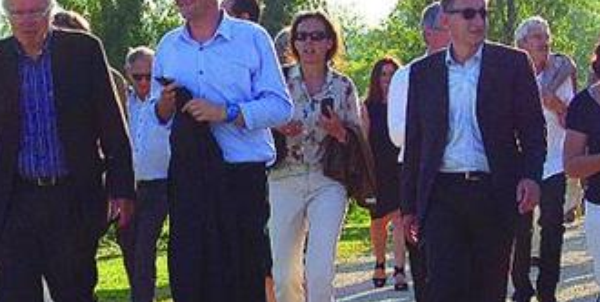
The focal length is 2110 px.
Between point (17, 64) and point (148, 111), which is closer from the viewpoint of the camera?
point (17, 64)

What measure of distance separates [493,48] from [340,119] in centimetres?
152

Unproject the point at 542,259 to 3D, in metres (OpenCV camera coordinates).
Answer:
(1.73, 0.77, 15.07)

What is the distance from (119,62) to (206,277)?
2230 cm

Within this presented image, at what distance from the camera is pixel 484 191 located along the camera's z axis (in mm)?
9664

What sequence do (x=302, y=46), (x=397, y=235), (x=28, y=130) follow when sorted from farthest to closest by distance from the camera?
(x=397, y=235) → (x=302, y=46) → (x=28, y=130)

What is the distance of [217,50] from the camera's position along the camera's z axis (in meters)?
9.52

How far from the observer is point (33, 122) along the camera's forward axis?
9.44 meters

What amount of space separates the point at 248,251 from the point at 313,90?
1.91m

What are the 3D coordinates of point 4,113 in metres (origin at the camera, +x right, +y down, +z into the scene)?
(-1.32, -0.17, 9.40)

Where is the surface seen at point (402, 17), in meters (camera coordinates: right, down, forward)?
(2.15, -2.79, 44.11)

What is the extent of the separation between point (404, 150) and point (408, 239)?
2.04 feet

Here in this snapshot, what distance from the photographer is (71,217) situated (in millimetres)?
9548

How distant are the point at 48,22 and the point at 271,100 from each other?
108 cm

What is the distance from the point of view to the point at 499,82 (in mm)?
9709

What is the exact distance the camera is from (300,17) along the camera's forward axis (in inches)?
444

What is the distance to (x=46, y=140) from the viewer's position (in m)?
9.45

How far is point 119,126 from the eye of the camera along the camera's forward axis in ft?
31.5

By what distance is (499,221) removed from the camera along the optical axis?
31.8ft

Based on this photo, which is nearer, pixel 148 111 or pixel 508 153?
pixel 508 153

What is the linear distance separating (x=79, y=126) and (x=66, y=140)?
0.09 metres

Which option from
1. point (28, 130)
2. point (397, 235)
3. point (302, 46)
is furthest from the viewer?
point (397, 235)
